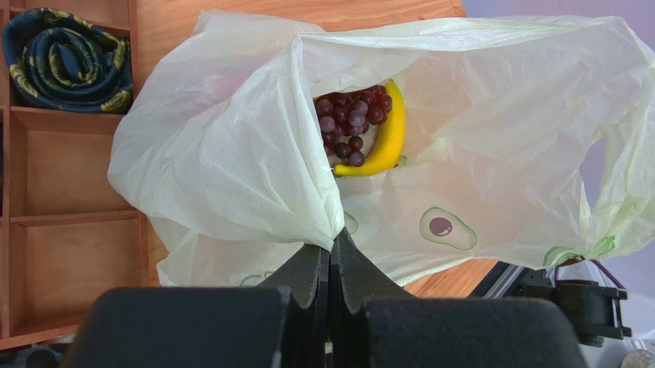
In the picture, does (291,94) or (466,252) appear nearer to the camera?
(291,94)

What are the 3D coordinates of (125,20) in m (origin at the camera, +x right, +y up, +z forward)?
(-0.214, 0.173, 0.340)

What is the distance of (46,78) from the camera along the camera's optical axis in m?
0.258

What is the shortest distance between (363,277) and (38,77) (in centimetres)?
31.5

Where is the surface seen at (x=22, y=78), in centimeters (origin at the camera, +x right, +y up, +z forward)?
(-22.7, 7.9, 24.1)

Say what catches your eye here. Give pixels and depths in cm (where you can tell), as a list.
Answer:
- dark rolled cloth [65, 50]: 27.3 cm
- banana [389, 130]
- film [332, 244]

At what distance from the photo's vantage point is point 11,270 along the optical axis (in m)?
0.238

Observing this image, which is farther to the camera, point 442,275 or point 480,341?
point 442,275

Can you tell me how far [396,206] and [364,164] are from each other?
0.070 meters

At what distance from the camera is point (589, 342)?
0.441 m

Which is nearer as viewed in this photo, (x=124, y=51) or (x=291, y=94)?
(x=291, y=94)

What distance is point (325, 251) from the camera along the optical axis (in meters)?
0.110

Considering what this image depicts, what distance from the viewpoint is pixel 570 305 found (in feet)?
1.536

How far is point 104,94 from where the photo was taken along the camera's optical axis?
0.281m

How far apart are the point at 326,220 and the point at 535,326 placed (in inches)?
3.63

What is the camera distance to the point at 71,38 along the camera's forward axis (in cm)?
27.3

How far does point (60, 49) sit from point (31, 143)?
8.6 centimetres

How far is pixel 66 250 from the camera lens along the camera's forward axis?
0.932ft
